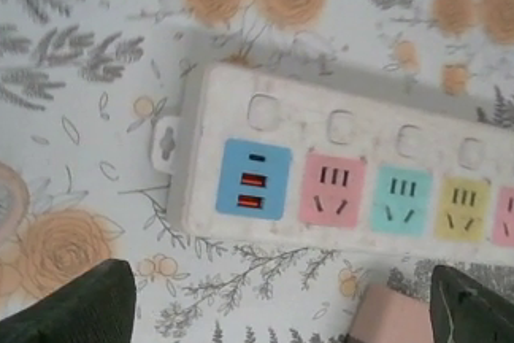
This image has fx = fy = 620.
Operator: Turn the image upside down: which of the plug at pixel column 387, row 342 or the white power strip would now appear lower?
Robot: the white power strip
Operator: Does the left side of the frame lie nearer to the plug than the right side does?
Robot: no
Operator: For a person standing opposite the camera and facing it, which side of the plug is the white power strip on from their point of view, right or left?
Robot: right
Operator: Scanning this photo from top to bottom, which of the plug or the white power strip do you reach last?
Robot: the plug
